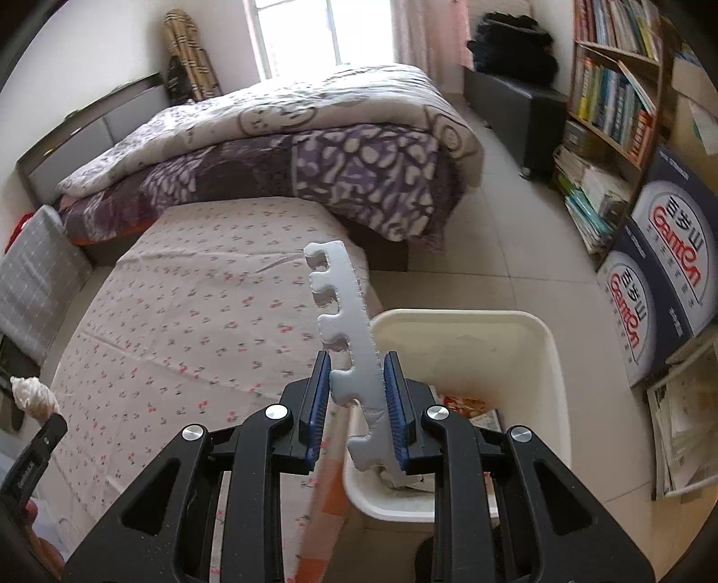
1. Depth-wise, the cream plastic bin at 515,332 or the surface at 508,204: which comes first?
cream plastic bin at 515,332
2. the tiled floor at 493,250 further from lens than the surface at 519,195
No
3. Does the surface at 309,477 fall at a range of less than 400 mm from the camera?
Yes
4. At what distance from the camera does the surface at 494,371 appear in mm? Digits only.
375
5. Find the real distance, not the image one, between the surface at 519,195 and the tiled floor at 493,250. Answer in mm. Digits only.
389
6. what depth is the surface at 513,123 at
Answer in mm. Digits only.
912
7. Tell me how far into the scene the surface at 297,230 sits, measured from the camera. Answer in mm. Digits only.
434
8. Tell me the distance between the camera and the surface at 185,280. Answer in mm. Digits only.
390
